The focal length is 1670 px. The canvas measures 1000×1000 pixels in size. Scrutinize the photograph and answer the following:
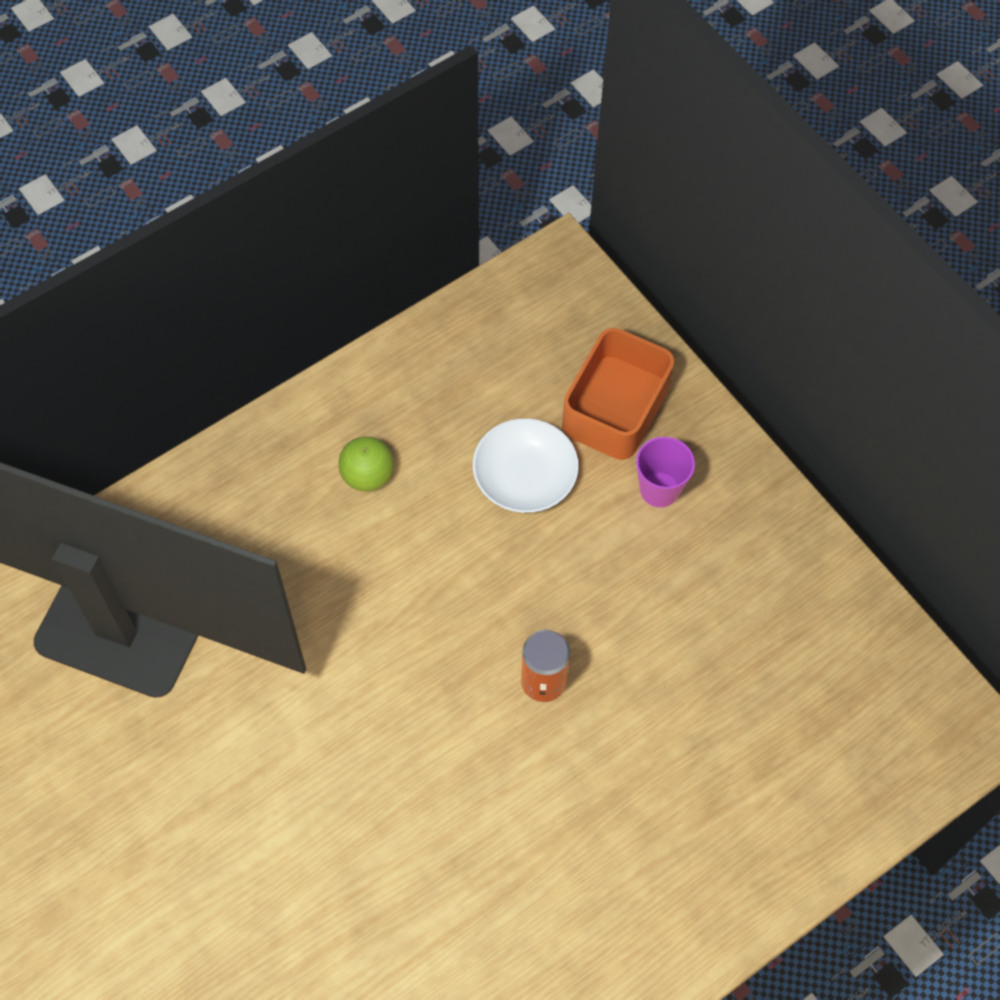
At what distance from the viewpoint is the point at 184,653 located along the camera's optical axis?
240.1cm

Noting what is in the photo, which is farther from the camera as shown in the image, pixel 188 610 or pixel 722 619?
pixel 722 619

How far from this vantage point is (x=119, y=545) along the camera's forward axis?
6.913ft

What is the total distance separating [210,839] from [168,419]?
97.8 cm

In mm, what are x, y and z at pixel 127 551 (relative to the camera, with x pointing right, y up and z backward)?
(-471, -65, -2116)

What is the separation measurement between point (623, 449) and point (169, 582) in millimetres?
736

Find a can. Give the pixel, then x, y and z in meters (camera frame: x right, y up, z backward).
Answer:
[545,665], at (0.062, -0.226, -2.278)

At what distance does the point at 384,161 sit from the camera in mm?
2819

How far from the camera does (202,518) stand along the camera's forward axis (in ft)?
8.223

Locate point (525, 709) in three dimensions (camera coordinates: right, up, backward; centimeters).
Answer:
(3.6, -29.8, -237.9)

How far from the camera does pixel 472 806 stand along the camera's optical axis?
2316mm

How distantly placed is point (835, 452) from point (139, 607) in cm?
105.9

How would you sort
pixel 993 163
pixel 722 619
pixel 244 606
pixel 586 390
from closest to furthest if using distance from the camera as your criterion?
pixel 244 606 → pixel 722 619 → pixel 586 390 → pixel 993 163

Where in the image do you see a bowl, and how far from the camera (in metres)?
(525, 465), 2.545 metres

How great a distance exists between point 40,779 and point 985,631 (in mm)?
1371

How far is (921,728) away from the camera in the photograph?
7.778 feet

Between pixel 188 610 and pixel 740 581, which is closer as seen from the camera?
pixel 188 610

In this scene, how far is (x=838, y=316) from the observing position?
2.312 metres

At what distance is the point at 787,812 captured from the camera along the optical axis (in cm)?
231.6
